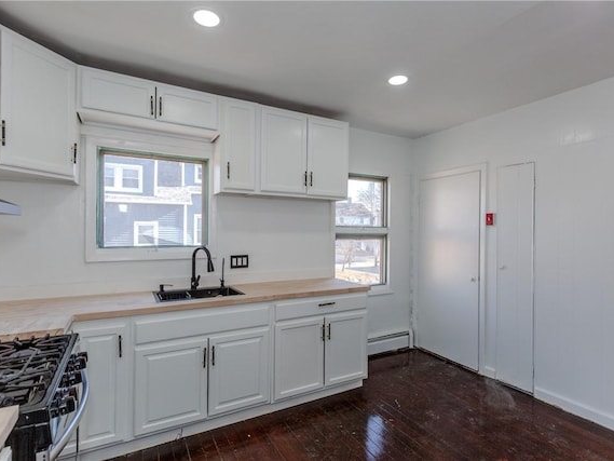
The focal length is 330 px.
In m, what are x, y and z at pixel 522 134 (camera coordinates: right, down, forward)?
(1.95, -0.87, 2.95)

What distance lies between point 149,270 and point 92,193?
0.70 metres

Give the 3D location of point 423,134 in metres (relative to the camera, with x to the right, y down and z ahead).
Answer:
(1.38, -1.14, 3.86)

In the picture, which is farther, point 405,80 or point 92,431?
point 405,80

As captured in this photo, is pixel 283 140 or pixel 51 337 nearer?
pixel 51 337

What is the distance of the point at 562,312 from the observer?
264cm

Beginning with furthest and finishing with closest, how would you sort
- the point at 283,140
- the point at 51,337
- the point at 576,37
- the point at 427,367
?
the point at 427,367
the point at 283,140
the point at 576,37
the point at 51,337

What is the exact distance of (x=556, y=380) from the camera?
2671 mm

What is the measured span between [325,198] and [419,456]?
2.09m

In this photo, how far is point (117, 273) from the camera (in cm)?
245

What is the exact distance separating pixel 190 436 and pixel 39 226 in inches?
69.6

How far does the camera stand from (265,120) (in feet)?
9.04

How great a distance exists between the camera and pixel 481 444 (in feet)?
7.11

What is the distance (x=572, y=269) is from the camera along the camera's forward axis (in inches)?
102

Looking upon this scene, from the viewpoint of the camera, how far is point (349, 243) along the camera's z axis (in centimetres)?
370

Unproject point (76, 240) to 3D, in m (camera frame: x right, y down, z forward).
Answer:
(-1.66, 0.07, 2.33)

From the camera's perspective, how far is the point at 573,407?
2546mm

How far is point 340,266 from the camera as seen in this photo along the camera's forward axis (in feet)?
12.0

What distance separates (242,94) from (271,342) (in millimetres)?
2047

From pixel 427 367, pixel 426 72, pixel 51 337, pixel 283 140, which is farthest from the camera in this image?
pixel 427 367

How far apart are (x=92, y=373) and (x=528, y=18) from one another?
3141 millimetres

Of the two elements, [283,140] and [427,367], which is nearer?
[283,140]

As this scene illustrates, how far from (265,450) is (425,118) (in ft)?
10.5
